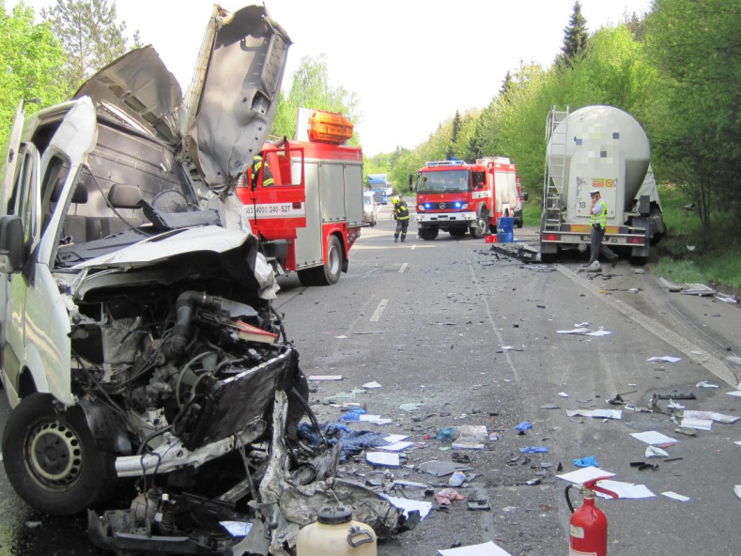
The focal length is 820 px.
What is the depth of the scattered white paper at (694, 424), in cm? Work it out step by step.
Edge pixels: (680, 423), (712, 425)
Real size ≈ 26.4 cm
Apparent size = sqrt((712 - 680)^2 + (425 - 423)^2) = 32 px
Distance from the camera = focal length * real size / apparent size = 820 * 26.4 / 32 = 676.5 cm
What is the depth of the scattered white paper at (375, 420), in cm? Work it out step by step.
Edge pixels: (359, 416), (392, 422)
Real size ≈ 28.9 cm
Apparent size = sqrt((392 - 359)^2 + (422 - 416)^2) = 34 px
Distance from the camera = focal length * real size / apparent size = 820 * 28.9 / 34 = 697.0 cm
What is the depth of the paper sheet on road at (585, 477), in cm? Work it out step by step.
Edge pixels: (556, 477), (615, 474)
Real size ≈ 40.0 cm
Apparent size = sqrt((615 - 556)^2 + (477 - 474)^2) = 59 px
Distance from the camera = focal length * real size / apparent size = 820 * 40.0 / 59 = 555.9 cm
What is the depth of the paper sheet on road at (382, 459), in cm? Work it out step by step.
Edge pixels: (365, 457), (399, 460)
Real size ≈ 25.1 cm
Apparent size = sqrt((399 - 365)^2 + (460 - 457)^2) = 34 px
Distance from the camera = focal length * real size / apparent size = 820 * 25.1 / 34 = 605.4 cm
